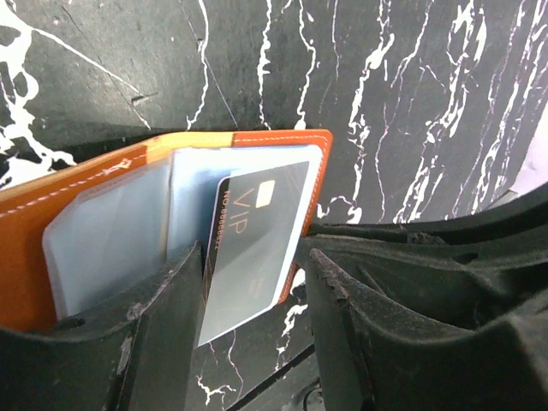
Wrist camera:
[request] Is the separation between point (123, 84) and the camera under 20 centimeters?
[reply] yes
[request] At what distance from the camera does point (166, 105) appear?
[reply] The depth is 12.3 centimeters.
[request] What's the z-distance of the card holder at (4, 248) from the camera?
[reply] Close to 9.4 centimeters.
[request] What is the distance between the camera and point (175, 157)?
[reply] The depth is 12.4 centimeters.
[request] Work out how far the credit card at (257, 240) is from the camera's viewpoint.
[reply] 16.1 centimeters from the camera.
